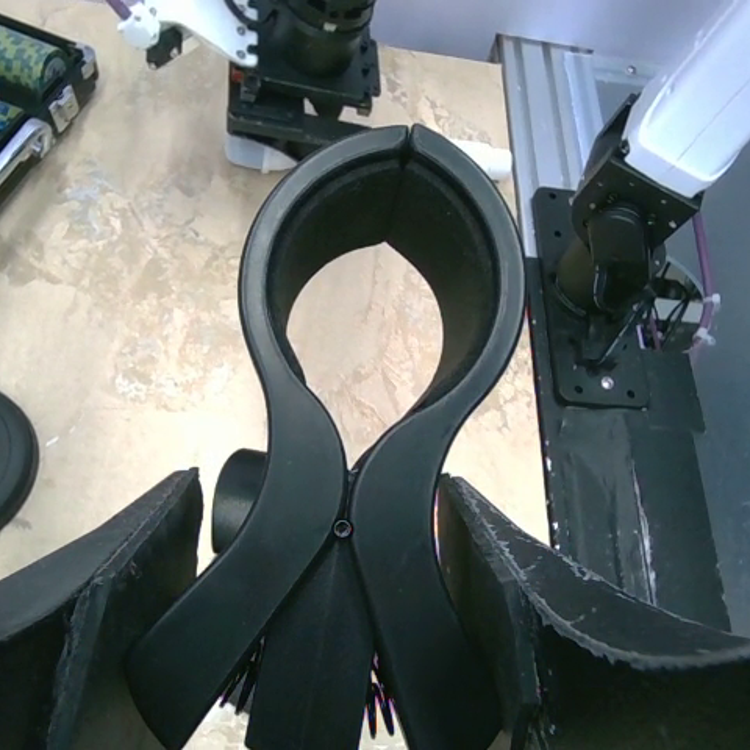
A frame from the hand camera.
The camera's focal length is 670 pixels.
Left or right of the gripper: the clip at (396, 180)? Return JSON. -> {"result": "right"}
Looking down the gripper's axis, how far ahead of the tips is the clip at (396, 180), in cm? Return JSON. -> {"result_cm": 3.1}
